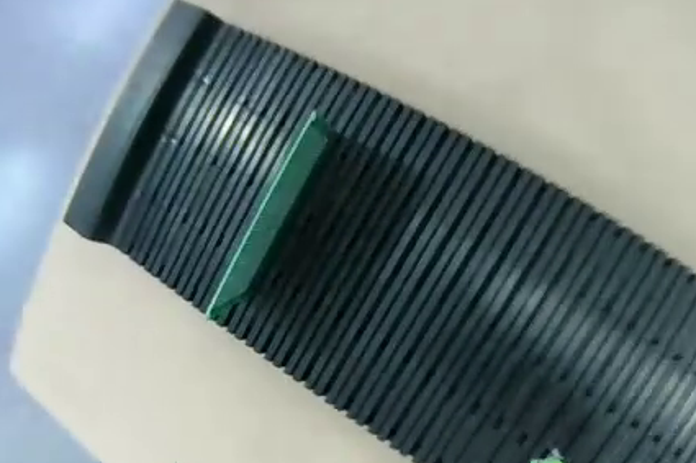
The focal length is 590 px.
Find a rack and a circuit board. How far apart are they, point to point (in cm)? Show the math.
Rack: at (495, 336), depth ~ 32.3 cm
Circuit board: at (269, 215), depth ~ 33.1 cm
Difference across the image ~ 14.4 cm
Depth difference = 33.1 - 32.3 = 0.8 cm
Straight-line distance = sqrt(difference across the image**2 + depth difference**2) = sqrt(14.4**2 + 0.8**2) = 14.4 cm
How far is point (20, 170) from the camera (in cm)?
156.7
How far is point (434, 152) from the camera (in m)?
0.331
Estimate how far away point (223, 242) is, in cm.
37.2
